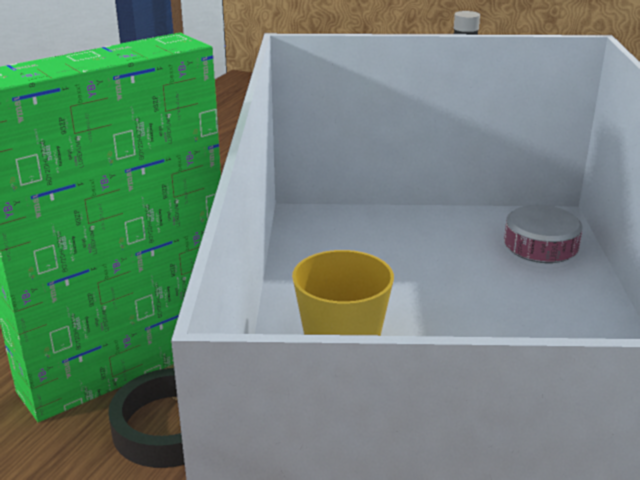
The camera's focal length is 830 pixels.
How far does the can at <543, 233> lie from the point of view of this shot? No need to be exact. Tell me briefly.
The distance from the camera to the can at <543, 233> is 92 centimetres.

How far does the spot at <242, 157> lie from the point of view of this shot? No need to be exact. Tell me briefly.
The distance from the camera to the spot at <242, 157> is 70 centimetres.

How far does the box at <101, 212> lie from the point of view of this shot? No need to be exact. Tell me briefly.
The distance from the camera to the box at <101, 212> is 66 centimetres.

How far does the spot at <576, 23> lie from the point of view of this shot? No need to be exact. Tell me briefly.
The distance from the camera to the spot at <576, 23> is 126 centimetres.

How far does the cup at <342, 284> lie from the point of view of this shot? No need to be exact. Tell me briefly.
The distance from the camera to the cup at <342, 284> is 79 centimetres.

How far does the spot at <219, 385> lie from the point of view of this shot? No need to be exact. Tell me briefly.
The distance from the camera to the spot at <219, 385> is 45 centimetres.

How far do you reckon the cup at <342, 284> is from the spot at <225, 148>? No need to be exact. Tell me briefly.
Straight-line distance, the cup at <342, 284> to the spot at <225, 148>: 50 centimetres.

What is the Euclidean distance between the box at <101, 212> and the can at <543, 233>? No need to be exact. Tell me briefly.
The Euclidean distance from the box at <101, 212> to the can at <543, 233> measures 49 centimetres.

